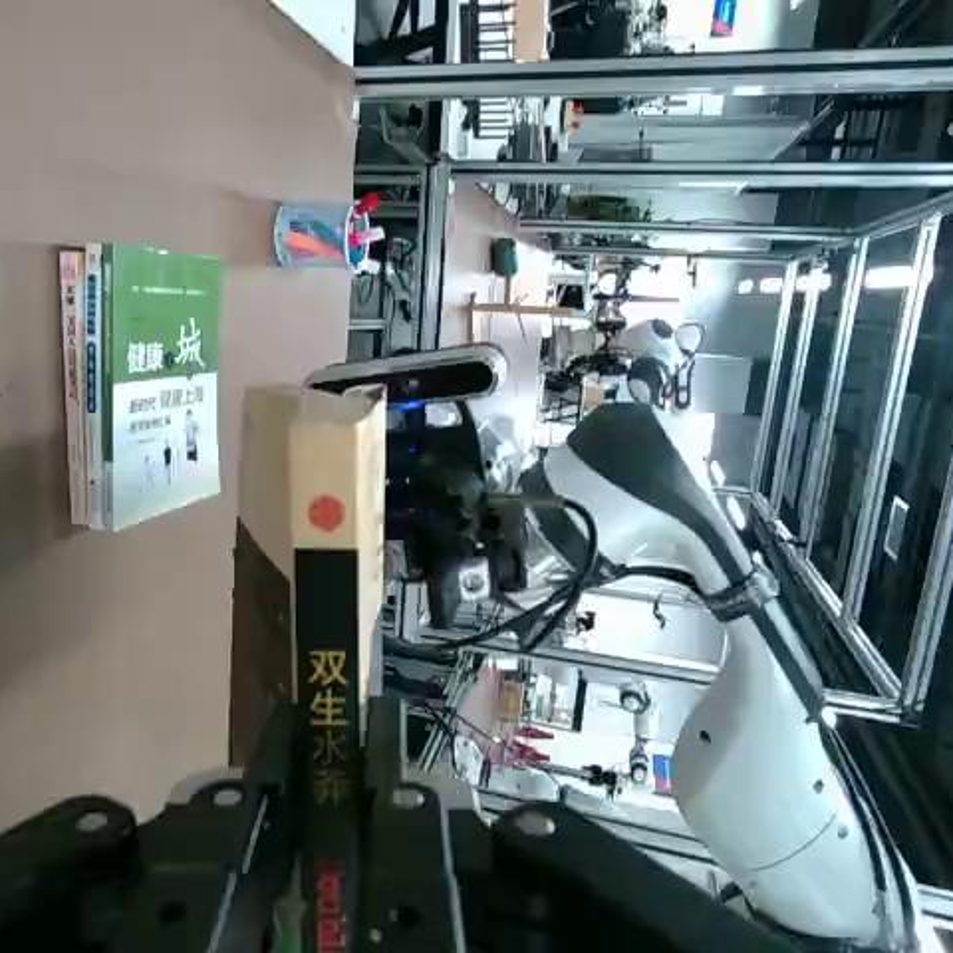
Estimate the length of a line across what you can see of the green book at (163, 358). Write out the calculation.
Physical size ~ 23.7 cm
Edge pixels: (163, 251), (163, 513)
Size in the image = 513 - 251 = 262 px
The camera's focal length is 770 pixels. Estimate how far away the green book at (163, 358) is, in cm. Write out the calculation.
Distance = focal length * physical size / size in the image = 770 * 23.7 / 262 = 69.7 cm
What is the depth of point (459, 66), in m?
1.10
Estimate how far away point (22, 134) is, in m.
0.56
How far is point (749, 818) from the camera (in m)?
0.52
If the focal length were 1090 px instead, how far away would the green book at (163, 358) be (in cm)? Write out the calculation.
Distance = focal length * physical size / size in the image = 1090 * 23.7 / 262 = 98.6 cm
